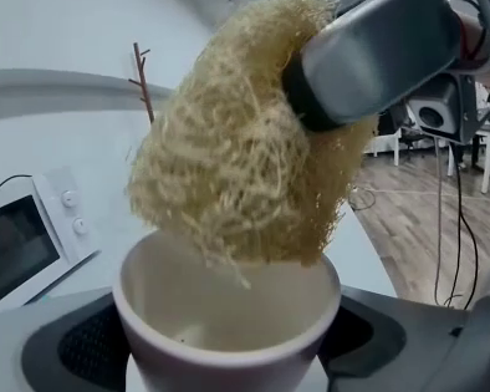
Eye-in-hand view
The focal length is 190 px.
The estimated depth of pixel (110, 194) from the camera is nine hundred fourteen millimetres.
The estimated depth of pixel (125, 218) from the camera is six hundred forty-eight millimetres.
Of pixel (82, 112) and pixel (196, 26), the one in front from the camera's view is pixel (82, 112).
Pixel (338, 156) sits seventy-nine millimetres from the camera.
Pixel (391, 240) and pixel (57, 112) differ in depth, and the closer of them is pixel (57, 112).
